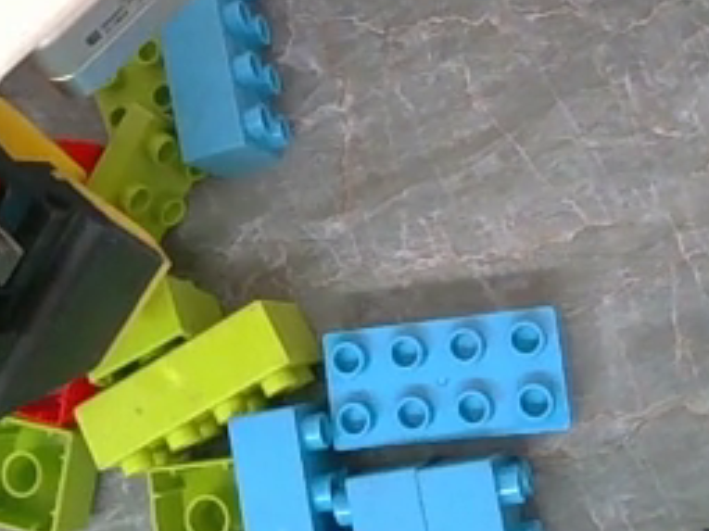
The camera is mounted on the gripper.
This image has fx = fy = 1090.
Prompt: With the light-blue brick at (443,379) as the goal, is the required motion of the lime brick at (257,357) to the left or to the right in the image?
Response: right

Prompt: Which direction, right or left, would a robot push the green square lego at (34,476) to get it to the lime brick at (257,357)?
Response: right

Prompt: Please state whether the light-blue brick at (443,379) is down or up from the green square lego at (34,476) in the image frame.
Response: up

